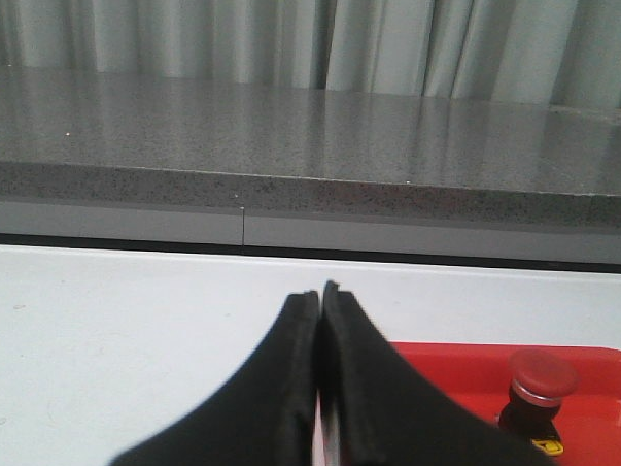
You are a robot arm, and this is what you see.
what is distance of the surface at (612, 353) to the camera
A rough figure will do. -> The range from the camera to the surface at (612, 353) is 16 in.
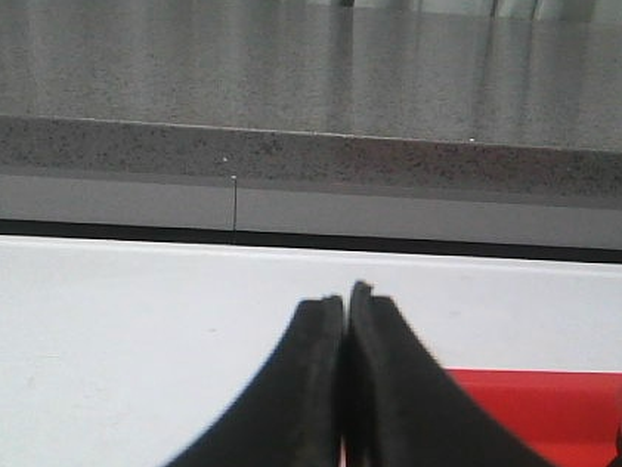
what is distance of the surface at (145, 123) to the camera
A rough figure will do. -> The range from the camera to the surface at (145, 123) is 21 in.
